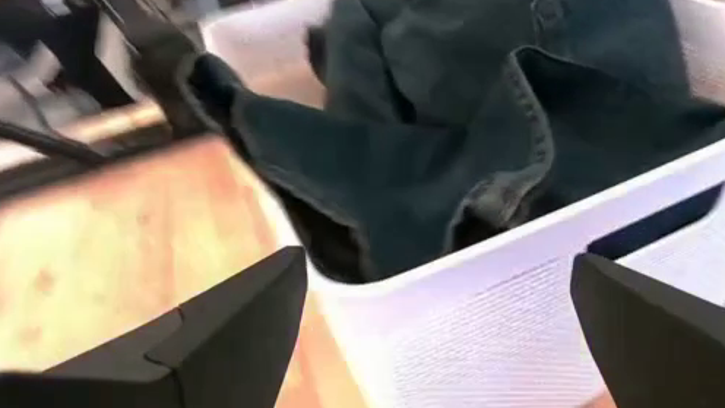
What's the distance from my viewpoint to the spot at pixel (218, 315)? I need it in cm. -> Around 7.4cm.
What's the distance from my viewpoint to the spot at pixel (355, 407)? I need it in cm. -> Around 35.3cm.
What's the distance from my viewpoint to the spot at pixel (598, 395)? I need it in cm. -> Around 33.0cm.
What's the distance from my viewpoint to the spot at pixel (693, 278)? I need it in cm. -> Around 25.9cm.
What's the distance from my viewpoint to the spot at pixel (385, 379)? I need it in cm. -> Around 19.5cm.
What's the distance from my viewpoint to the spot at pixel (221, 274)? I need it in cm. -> Around 49.2cm.
